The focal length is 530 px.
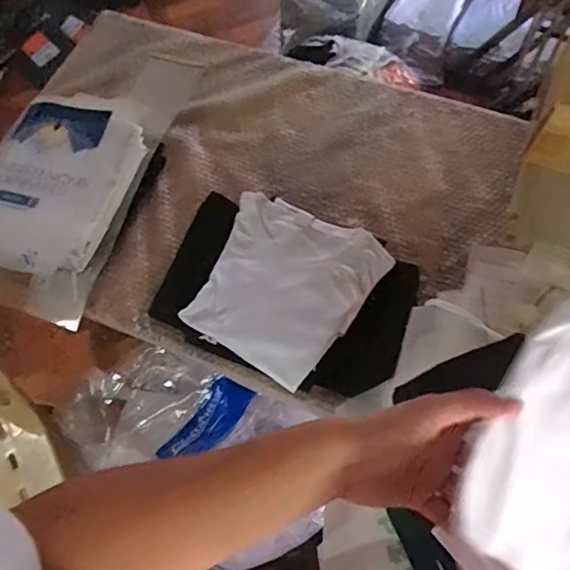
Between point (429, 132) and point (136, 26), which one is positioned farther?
point (136, 26)

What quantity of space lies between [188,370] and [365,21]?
134.0 cm

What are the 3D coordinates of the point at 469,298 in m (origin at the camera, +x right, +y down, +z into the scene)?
(0.256, 0.018, 0.734)

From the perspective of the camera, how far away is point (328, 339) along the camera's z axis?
2.499 feet

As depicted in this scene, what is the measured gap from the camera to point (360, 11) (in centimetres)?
165.9

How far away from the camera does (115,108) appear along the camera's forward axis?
3.294 ft

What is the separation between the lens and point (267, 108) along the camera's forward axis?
1039 millimetres

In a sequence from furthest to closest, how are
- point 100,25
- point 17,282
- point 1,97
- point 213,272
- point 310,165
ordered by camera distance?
1. point 1,97
2. point 100,25
3. point 17,282
4. point 310,165
5. point 213,272

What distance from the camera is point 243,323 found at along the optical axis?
0.79 metres

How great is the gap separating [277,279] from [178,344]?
0.20m

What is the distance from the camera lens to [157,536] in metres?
0.32

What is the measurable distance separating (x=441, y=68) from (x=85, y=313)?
1.55 meters

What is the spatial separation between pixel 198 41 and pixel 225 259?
28.94 inches

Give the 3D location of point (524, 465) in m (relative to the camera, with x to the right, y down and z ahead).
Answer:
(0.164, 0.123, 0.361)

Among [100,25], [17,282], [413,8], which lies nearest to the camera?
[17,282]

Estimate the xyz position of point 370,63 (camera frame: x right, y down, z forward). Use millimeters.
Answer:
(250, -646, 1536)

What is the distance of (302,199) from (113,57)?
591 millimetres

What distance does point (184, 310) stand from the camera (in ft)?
2.65

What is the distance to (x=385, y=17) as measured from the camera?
6.053 ft

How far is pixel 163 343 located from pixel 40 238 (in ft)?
0.92

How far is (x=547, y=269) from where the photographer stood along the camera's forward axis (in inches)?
28.93

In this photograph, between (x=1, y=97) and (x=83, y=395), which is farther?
(x=1, y=97)
